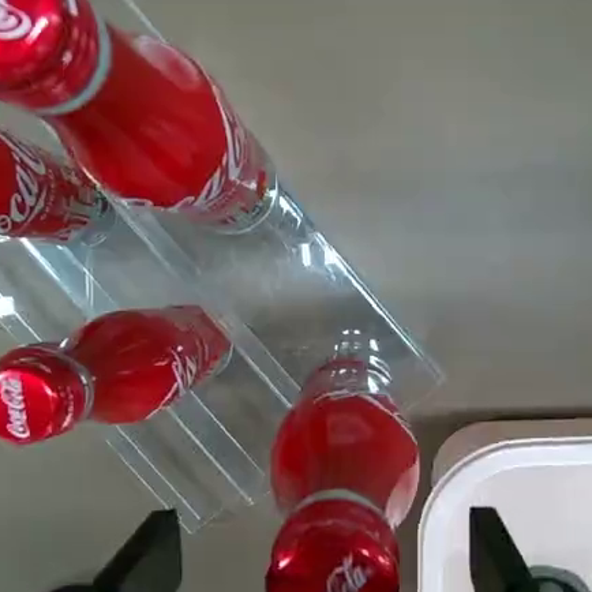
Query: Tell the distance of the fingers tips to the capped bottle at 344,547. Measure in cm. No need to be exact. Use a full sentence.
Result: The separation between the fingertips and the capped bottle at 344,547 measures 5cm.
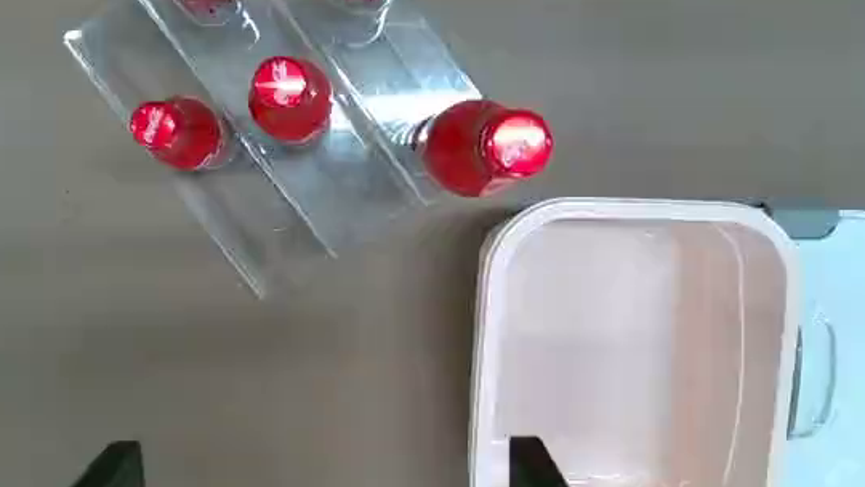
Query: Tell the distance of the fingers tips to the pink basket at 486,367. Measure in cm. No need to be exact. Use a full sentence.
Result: The separation between the fingertips and the pink basket at 486,367 measures 32cm.
